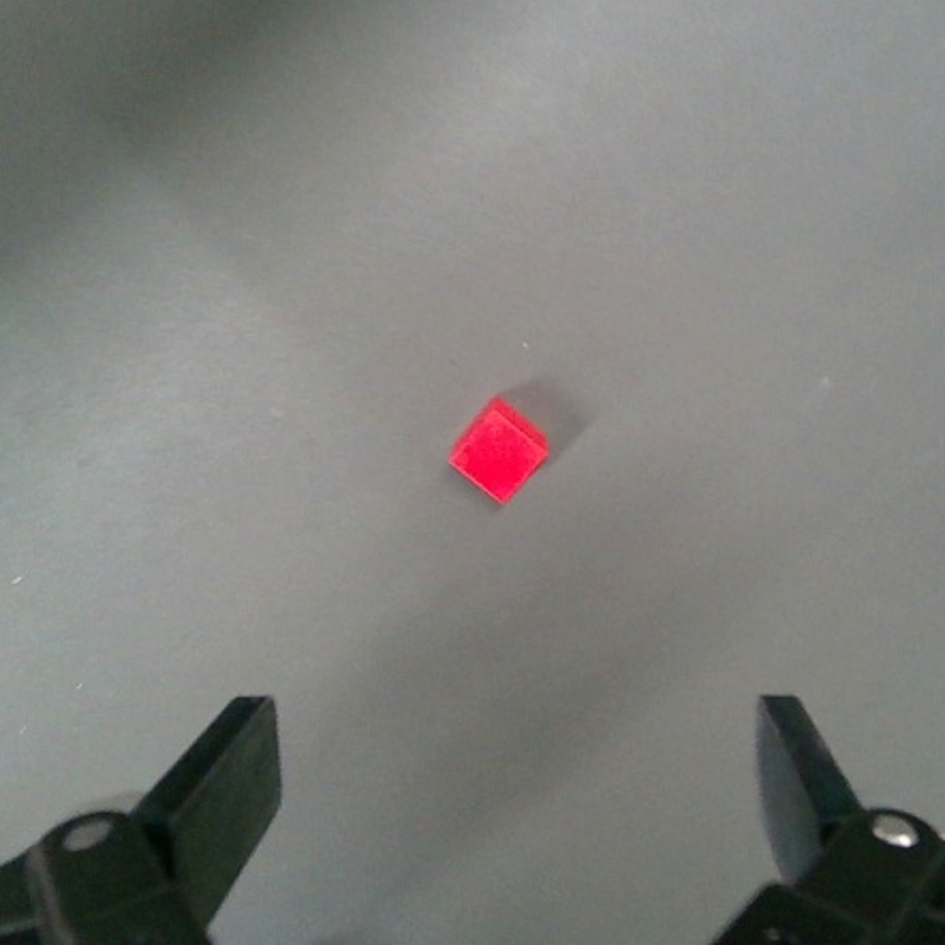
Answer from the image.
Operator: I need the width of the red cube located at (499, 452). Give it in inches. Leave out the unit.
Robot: 1.6
